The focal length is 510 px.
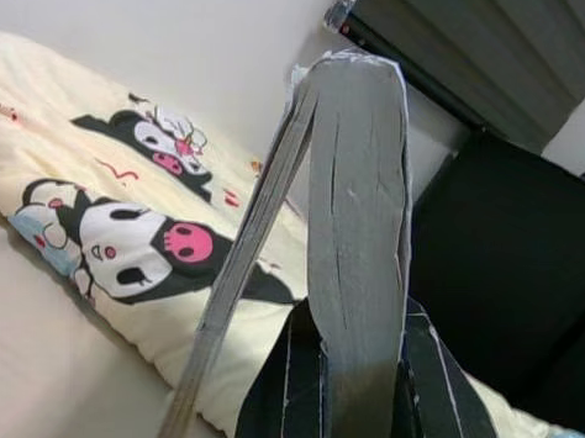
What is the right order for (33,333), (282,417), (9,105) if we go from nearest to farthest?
(282,417)
(33,333)
(9,105)

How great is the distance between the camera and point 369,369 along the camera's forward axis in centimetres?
7.6

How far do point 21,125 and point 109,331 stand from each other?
28.0 cm

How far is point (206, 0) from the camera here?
0.885m

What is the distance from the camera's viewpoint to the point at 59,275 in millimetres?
453

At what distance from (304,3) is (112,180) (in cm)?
57.7

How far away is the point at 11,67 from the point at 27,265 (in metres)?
0.387

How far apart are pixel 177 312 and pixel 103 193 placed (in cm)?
18.7

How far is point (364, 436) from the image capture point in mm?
77

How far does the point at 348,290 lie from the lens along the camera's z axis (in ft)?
0.255

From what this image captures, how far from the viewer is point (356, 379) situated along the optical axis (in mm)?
77

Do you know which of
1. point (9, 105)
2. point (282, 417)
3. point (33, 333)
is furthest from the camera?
point (9, 105)

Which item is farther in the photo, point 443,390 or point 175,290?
point 175,290

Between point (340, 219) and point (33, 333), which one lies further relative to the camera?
point (33, 333)

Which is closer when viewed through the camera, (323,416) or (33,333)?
(323,416)

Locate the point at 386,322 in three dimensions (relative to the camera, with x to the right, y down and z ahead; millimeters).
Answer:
(15, 16, 76)

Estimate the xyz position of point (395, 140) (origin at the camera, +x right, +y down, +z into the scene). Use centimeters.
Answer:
(1.7, -1.3, 8.1)

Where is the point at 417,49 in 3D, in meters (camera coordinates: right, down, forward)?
(0.276, -0.372, 1.087)

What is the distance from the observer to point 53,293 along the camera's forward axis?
0.429 m

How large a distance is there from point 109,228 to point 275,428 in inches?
15.52

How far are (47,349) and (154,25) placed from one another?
2.187 ft

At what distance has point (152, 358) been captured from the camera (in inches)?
15.93

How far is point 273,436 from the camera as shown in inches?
2.58
